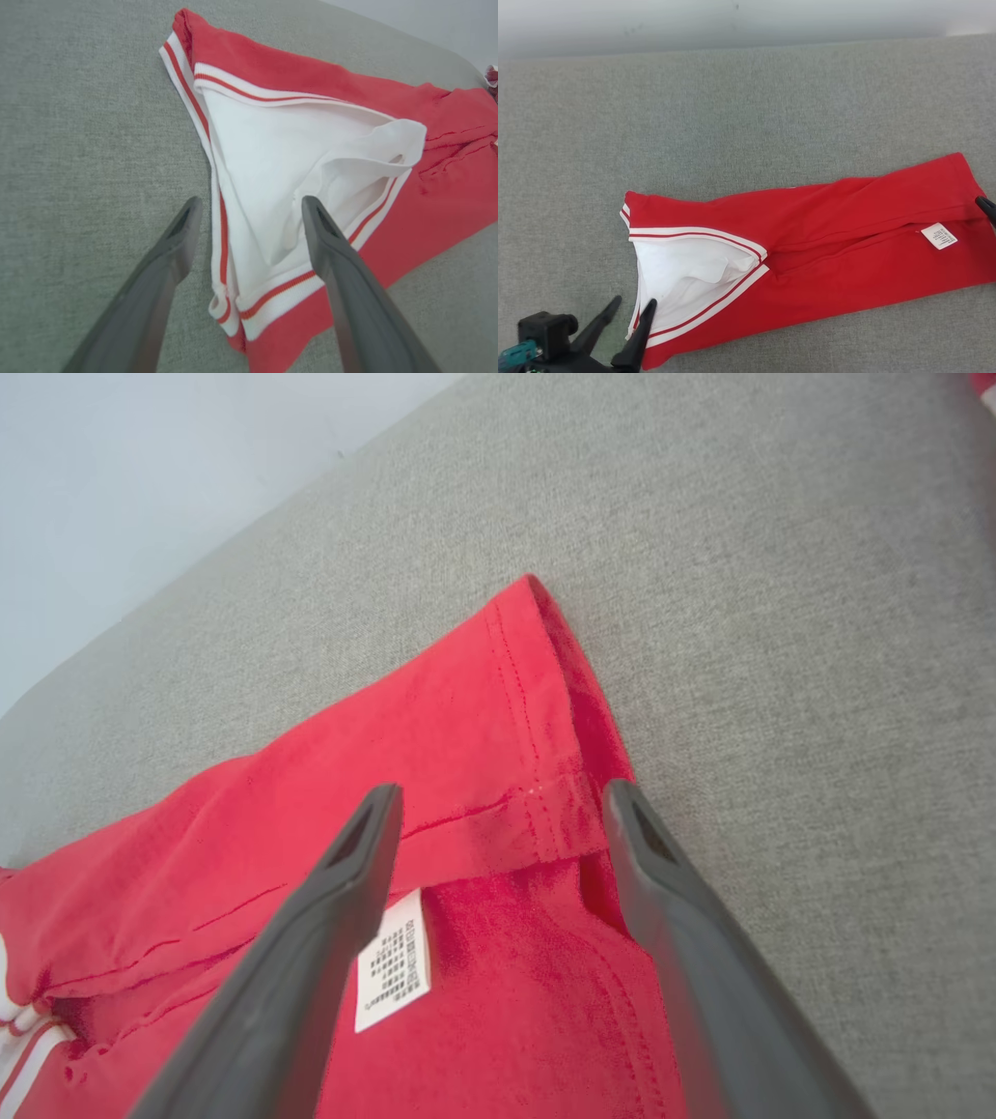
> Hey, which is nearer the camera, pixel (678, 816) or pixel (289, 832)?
pixel (678, 816)
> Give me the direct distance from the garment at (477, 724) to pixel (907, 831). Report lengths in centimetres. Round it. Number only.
10
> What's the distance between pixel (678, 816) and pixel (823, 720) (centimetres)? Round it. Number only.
4
